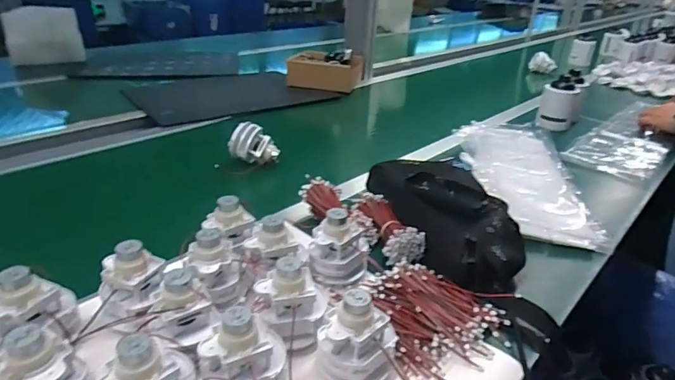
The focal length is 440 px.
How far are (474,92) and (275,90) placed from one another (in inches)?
63.31

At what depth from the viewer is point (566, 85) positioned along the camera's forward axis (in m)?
1.058

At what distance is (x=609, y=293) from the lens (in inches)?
36.47

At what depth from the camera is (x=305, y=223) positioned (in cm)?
66.9

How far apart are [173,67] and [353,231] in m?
1.275

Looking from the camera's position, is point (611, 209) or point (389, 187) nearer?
point (389, 187)

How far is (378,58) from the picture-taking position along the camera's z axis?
8.768 ft

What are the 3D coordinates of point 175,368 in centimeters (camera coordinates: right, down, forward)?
(-12.5, 13.8, 34.3)

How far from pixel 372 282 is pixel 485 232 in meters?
0.158

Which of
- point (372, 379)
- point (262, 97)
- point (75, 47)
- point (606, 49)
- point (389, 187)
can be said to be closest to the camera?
point (372, 379)

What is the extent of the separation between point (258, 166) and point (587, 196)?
0.617m

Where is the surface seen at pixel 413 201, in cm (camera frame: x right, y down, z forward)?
(10.2, 1.6, 60.2)

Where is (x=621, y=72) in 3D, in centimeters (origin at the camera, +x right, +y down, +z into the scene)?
(102.6, -42.4, 160.7)

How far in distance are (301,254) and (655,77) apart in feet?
5.248

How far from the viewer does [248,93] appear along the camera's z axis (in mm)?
1293

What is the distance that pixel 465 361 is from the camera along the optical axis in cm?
43.0

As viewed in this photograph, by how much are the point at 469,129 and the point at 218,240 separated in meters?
0.707

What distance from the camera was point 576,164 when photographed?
0.875 meters

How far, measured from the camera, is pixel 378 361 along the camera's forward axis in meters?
0.388

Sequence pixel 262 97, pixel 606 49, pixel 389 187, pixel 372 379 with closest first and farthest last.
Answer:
pixel 372 379 → pixel 389 187 → pixel 262 97 → pixel 606 49

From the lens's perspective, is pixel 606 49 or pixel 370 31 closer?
pixel 370 31

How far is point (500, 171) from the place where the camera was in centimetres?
78.1

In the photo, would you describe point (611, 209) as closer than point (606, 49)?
Yes
